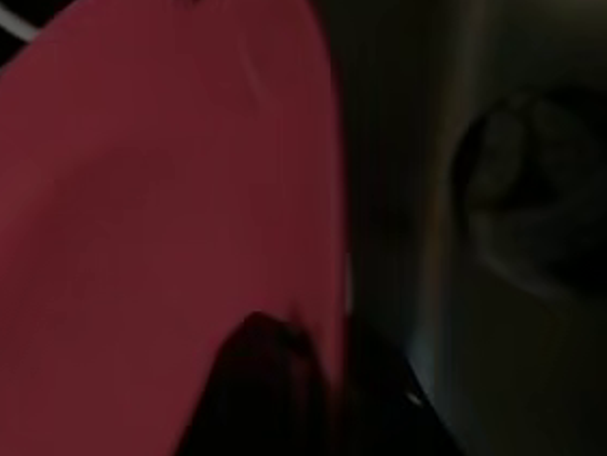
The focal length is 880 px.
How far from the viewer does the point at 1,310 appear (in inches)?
8.01

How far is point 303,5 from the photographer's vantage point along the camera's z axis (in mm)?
108

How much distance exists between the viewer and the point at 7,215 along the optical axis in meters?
0.206

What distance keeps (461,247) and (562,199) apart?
104 millimetres

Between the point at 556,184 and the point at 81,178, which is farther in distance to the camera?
the point at 556,184

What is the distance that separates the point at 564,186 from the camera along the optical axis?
0.477m

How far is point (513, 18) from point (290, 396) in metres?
0.554

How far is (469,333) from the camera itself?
1.804 feet

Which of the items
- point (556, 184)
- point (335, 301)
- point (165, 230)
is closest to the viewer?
point (335, 301)

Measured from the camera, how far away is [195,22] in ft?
0.480

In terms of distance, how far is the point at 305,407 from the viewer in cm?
8.1

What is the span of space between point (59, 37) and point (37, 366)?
0.073 m

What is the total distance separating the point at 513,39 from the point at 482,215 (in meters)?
0.150

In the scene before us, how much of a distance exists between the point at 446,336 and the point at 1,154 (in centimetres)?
39.5

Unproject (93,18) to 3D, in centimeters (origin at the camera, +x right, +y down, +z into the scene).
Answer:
(-4.4, -4.4, 18.0)

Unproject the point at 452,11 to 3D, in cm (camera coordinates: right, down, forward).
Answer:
(10.0, -14.7, 60.8)

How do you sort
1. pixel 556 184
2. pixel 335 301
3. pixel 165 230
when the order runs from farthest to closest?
pixel 556 184
pixel 165 230
pixel 335 301

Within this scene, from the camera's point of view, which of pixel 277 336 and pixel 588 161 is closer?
pixel 277 336

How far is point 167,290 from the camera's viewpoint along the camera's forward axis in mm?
151

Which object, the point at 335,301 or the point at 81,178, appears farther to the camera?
the point at 81,178

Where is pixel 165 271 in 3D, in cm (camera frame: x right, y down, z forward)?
(-2.4, 0.8, 15.3)

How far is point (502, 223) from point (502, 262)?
0.034m

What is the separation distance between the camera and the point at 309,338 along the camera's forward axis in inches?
3.49
